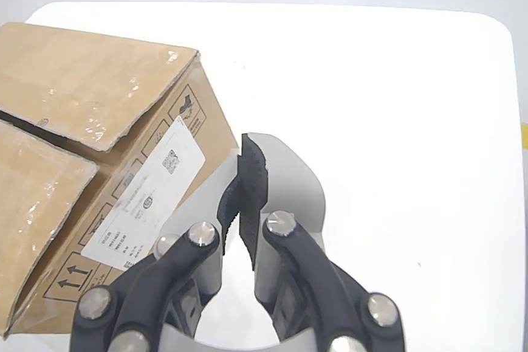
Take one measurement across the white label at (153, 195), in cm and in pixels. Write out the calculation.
True size ≈ 13.0 cm
Edges: (106, 263), (194, 139)
Apparent size = √((194 − 106)² + (263 − 139)²) = 152 px
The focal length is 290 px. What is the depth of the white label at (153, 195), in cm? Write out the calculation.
Distance = focal length × true size / apparent size = 290 × 13.0 / 152 = 24.8 cm
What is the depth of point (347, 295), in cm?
6.9
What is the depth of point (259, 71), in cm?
44.0
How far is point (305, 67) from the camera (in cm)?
42.6
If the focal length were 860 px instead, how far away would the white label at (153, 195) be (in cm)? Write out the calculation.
Distance = focal length × true size / apparent size = 860 × 13.0 / 152 = 73.6 cm
